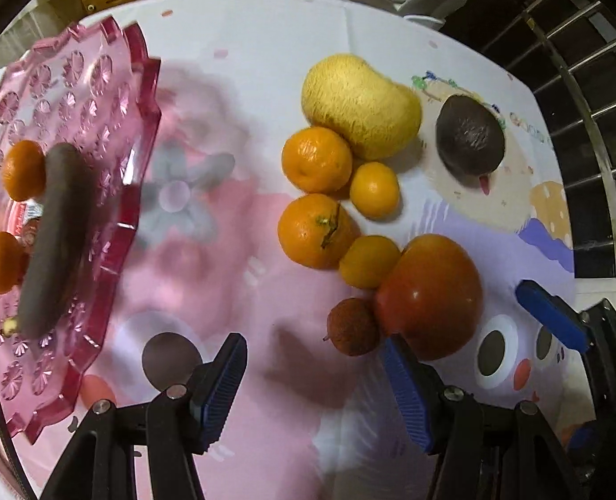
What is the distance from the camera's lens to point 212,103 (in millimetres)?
168

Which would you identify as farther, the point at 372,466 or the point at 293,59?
the point at 293,59

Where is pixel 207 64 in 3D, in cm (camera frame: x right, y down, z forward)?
(-8.0, -15.1, 17.2)

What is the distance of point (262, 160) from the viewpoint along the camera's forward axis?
0.169 metres

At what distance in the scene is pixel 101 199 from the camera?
12.3 centimetres

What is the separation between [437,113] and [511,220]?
121 millimetres

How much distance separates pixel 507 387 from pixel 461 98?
25.9 centimetres

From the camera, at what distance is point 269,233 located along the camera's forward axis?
16.4 centimetres

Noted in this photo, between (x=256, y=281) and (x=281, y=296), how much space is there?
0.055 feet

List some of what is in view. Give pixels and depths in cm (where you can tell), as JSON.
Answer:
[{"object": "yellow fruit", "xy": [360, 104], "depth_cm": 12.3}, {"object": "dark avocado-like fruit", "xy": [469, 136], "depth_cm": 15.2}, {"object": "long dark fruit", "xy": [58, 240]}]

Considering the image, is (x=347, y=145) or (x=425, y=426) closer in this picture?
(x=425, y=426)

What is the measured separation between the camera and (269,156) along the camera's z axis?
0.170 meters

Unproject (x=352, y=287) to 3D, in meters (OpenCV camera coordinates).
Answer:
(0.028, 0.023, 0.168)

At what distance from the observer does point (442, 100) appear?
0.692ft

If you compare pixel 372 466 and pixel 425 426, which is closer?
pixel 425 426

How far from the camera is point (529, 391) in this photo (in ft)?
0.628

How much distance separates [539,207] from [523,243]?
0.066 meters

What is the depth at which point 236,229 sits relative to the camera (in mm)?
160
